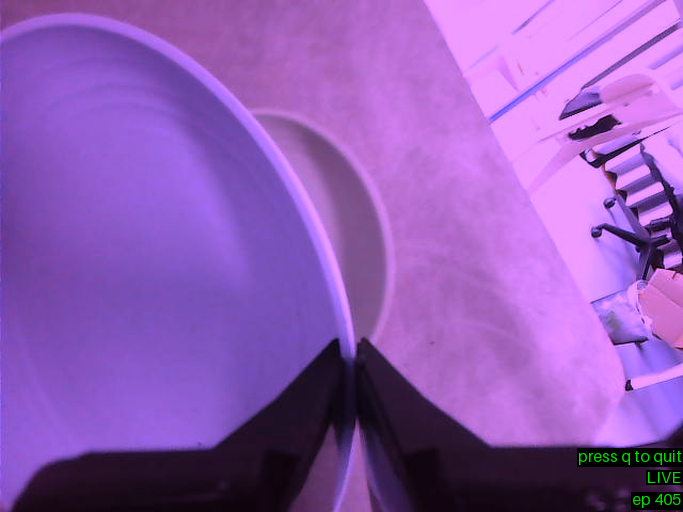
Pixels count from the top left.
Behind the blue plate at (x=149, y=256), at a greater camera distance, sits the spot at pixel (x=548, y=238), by 622 millimeters.
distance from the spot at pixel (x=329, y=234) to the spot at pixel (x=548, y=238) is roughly 560 millimeters
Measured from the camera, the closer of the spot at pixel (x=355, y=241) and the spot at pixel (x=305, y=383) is the spot at pixel (x=305, y=383).
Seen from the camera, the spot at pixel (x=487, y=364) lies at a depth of 595 millimeters.
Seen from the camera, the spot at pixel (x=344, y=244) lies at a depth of 326 millimeters.
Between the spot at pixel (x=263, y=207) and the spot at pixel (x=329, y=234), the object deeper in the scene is the spot at pixel (x=329, y=234).
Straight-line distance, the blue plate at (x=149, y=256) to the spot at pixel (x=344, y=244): 176 millimeters.
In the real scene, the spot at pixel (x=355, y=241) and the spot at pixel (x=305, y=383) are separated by 216 millimeters, point to point.
